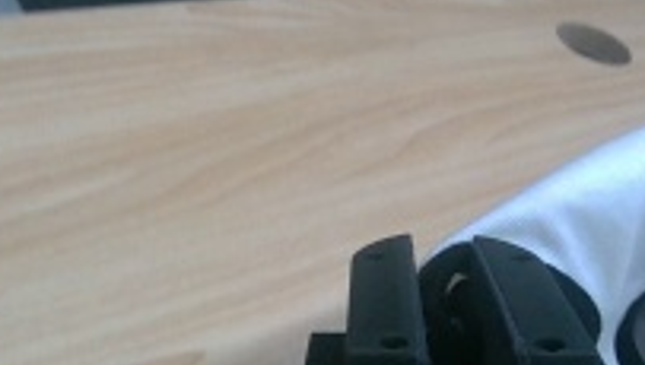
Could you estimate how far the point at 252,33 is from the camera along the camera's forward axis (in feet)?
1.152

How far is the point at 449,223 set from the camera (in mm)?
270

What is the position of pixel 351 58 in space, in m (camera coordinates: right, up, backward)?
(0.015, 0.061, -0.351)

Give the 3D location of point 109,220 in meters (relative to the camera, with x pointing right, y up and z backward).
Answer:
(-0.072, -0.013, -0.238)

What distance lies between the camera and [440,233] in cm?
26.5

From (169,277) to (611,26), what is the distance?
36.0 centimetres

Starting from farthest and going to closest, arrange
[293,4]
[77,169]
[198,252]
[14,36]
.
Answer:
[293,4] → [14,36] → [77,169] → [198,252]

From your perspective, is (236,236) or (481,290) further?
(236,236)

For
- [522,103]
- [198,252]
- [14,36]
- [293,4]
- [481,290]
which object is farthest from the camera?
[293,4]

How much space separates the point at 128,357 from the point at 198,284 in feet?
0.113

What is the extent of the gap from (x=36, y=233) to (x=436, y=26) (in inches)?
10.03

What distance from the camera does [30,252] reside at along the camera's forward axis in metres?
0.221

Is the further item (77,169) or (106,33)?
(106,33)

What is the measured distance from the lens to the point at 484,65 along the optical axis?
37.6 centimetres

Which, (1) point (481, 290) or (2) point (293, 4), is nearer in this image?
(1) point (481, 290)

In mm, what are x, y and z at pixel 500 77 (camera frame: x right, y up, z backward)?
(96, 56, -368)

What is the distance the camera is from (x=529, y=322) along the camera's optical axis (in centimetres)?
7.8

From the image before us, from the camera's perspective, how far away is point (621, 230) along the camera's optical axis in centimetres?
13.0

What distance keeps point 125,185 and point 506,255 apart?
18.2 centimetres

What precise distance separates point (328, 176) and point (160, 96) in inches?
3.14

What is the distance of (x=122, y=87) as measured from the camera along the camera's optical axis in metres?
0.296

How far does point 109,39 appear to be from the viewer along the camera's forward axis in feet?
1.050

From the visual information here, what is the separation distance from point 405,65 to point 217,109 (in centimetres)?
11.0
